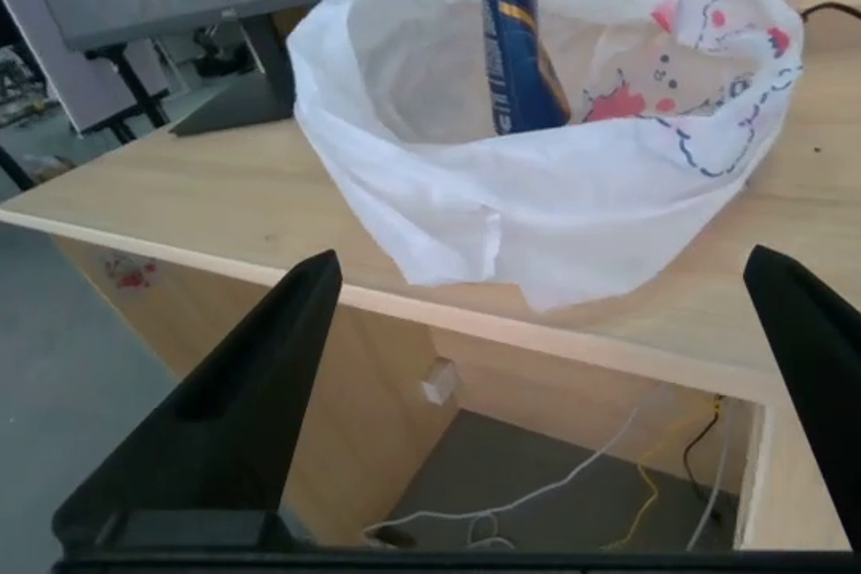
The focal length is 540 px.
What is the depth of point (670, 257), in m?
0.249
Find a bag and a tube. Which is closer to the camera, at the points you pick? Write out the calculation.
Bag: at (528, 176), depth ≈ 26.4 cm
Tube: at (517, 66), depth ≈ 33.1 cm
Depths: 26.4 < 33.1
Closer to the camera: bag
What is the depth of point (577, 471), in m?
1.175
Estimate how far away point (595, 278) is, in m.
0.245
